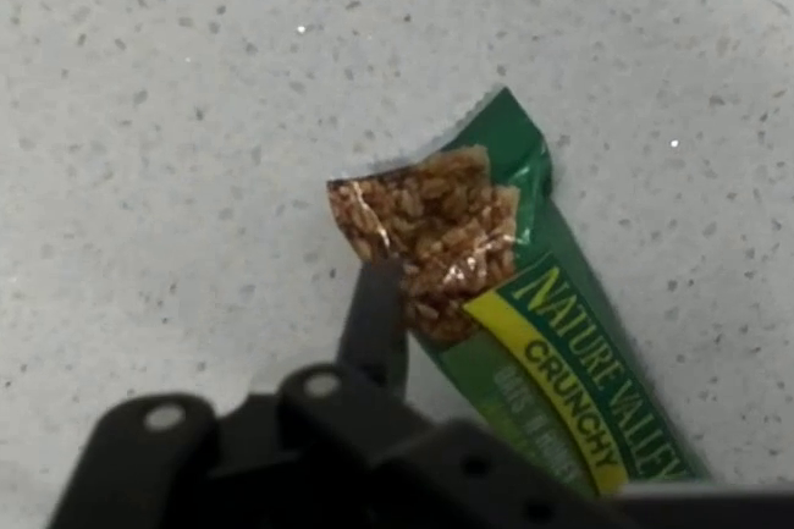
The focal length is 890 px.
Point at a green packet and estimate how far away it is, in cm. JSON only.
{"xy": [509, 314], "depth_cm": 19.6}
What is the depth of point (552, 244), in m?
0.20
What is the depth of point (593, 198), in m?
0.21
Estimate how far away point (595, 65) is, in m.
0.21
